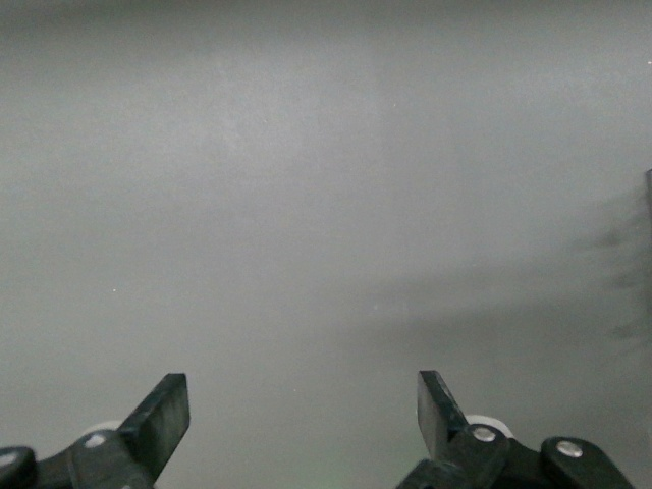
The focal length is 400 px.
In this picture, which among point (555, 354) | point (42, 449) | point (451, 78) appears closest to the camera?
point (451, 78)

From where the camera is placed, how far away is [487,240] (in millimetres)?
575

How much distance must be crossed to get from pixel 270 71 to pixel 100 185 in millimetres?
301

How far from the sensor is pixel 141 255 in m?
0.594

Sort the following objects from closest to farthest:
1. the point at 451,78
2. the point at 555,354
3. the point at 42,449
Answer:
1. the point at 451,78
2. the point at 555,354
3. the point at 42,449

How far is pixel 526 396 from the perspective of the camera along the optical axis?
0.610 metres

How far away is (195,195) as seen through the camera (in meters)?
0.577

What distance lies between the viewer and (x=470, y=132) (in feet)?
1.813

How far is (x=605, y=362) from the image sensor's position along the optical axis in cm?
59.8

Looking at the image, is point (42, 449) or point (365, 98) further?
point (42, 449)

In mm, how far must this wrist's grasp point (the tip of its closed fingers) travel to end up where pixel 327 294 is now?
430

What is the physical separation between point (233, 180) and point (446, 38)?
35.5cm

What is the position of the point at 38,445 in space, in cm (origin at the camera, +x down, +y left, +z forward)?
(32.6, 48.1, 64.9)

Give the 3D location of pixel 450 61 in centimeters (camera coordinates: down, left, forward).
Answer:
(-25.7, -16.7, 53.9)

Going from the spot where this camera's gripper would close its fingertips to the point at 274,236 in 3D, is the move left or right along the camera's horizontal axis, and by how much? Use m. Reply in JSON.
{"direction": "left", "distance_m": 0.070}

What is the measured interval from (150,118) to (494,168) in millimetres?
497

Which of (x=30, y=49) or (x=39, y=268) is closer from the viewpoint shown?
(x=30, y=49)

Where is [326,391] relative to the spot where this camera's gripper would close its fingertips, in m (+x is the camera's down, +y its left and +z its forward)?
(0.162, -0.006, 0.454)

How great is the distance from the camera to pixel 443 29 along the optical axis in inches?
20.97

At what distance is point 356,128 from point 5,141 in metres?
0.512

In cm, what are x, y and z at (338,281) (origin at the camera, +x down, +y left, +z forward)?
(4.9, -1.4, 59.1)

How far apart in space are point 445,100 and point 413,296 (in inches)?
11.20

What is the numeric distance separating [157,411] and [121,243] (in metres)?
0.538

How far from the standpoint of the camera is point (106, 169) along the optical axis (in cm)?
57.6

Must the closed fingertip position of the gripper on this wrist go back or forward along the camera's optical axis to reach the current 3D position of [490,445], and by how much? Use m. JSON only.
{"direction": "back", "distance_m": 0.065}

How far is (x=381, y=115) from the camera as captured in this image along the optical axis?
553 millimetres

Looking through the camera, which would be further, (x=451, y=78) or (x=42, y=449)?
(x=42, y=449)
